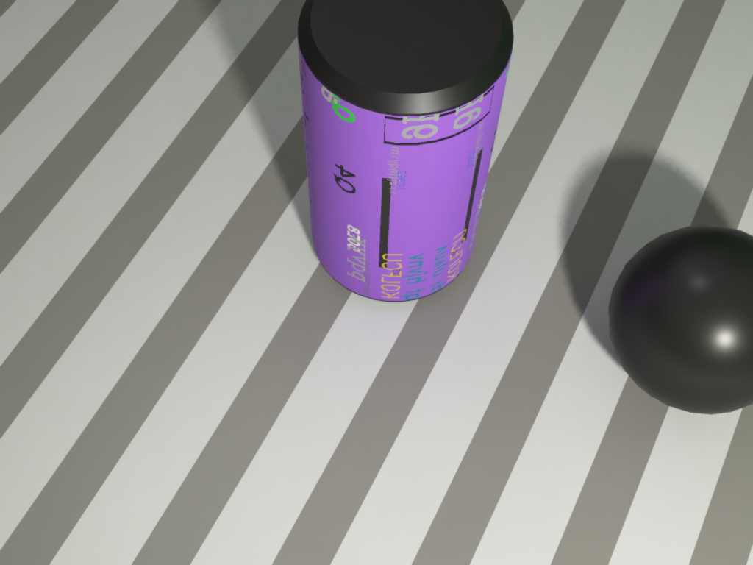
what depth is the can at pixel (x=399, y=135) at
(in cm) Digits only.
29.4
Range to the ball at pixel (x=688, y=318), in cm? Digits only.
32.0
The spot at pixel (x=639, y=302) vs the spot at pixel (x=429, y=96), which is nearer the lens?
spot at pixel (x=429, y=96)
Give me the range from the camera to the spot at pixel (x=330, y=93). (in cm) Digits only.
29.0
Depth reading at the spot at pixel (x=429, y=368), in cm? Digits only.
37.5
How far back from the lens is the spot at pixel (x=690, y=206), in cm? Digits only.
41.4
